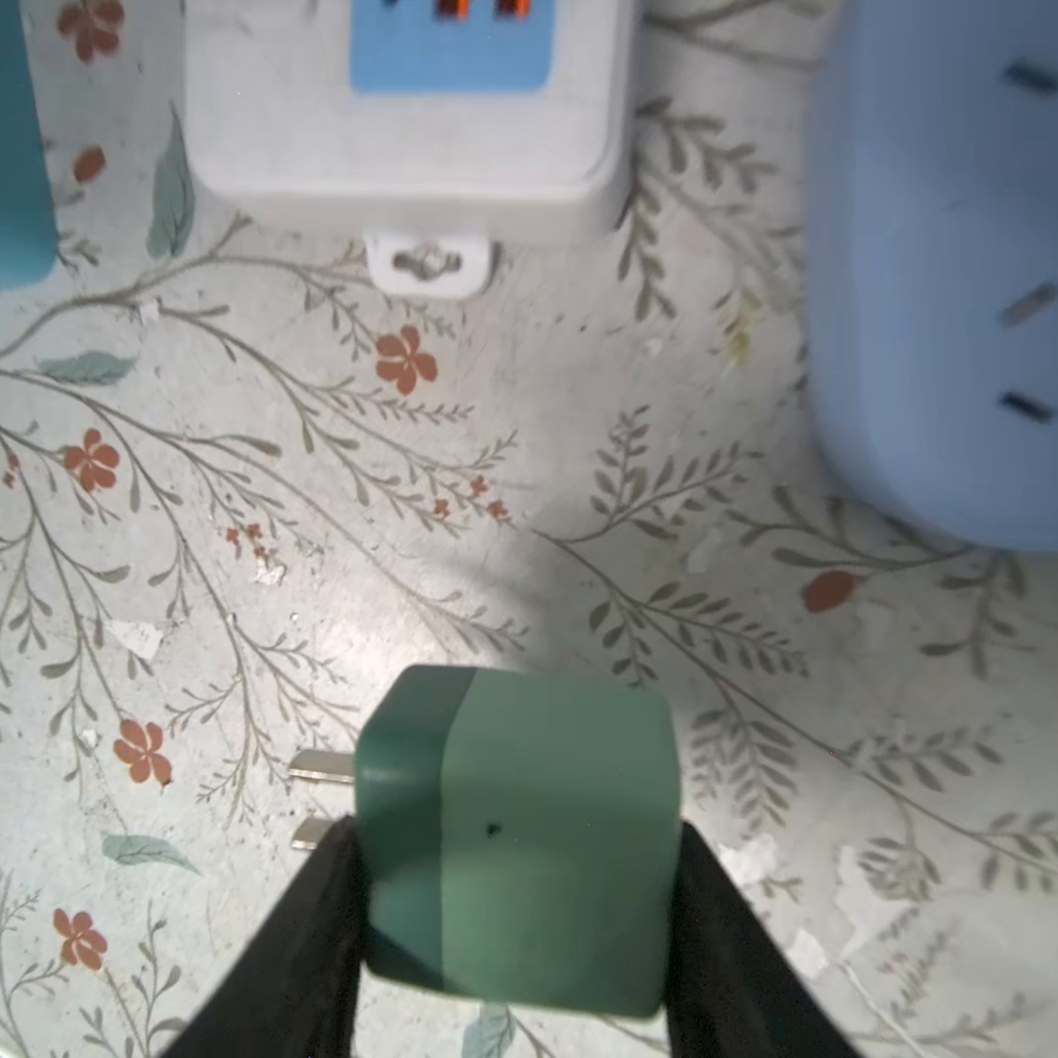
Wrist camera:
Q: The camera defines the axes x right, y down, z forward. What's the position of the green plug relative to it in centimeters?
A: (0.1, 3.2, 7.8)
